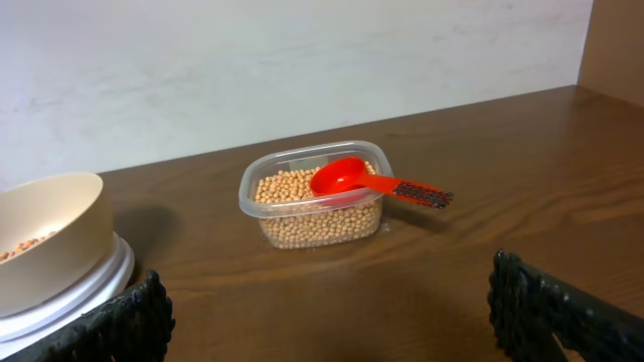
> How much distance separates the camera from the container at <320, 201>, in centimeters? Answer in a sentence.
The camera is separated from the container at <320, 201> by 30.2 centimeters.
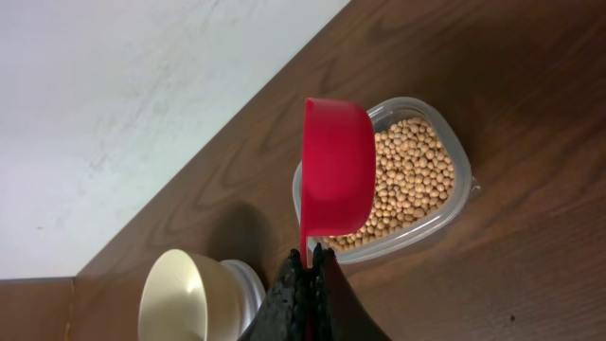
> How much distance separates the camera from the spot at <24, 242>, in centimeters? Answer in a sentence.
The camera is separated from the spot at <24, 242> by 73.3 centimeters.
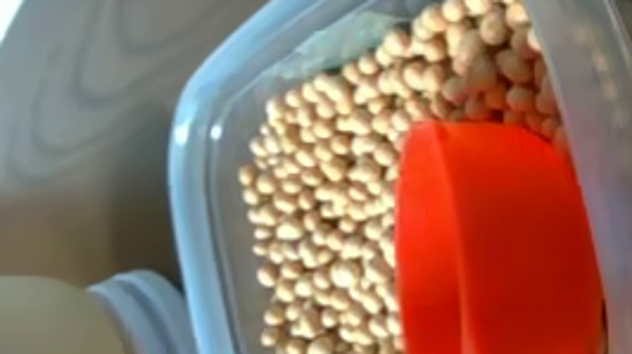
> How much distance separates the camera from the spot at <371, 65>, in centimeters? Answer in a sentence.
The camera is separated from the spot at <371, 65> by 19.4 centimeters.
